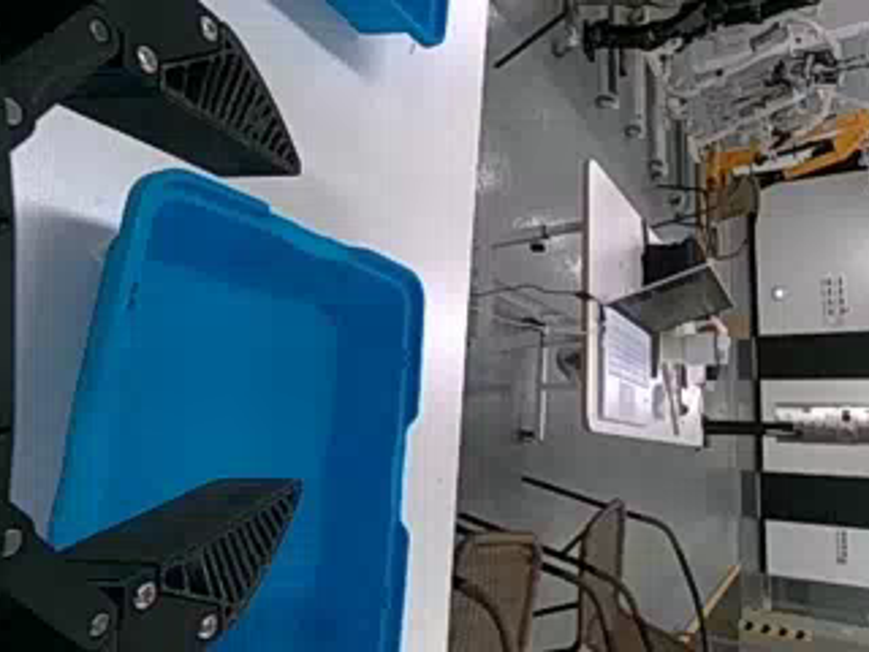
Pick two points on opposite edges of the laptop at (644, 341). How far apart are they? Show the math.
Physical size ≈ 34.5 cm
Edges: (600, 405), (696, 267)
Size in the image = √((696 - 600)² + (405 - 267)²) = 168 px
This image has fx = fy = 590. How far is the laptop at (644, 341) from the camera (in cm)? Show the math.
Depth = focal length × physical size / size in the image = 590 × 34.5 / 168 = 121.2 cm
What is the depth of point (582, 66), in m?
3.313
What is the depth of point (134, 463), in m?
0.351
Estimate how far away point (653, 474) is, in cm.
412.0
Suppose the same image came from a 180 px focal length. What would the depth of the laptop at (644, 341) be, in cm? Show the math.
Depth = focal length × physical size / size in the image = 180 × 34.5 / 168 = 37.0 cm
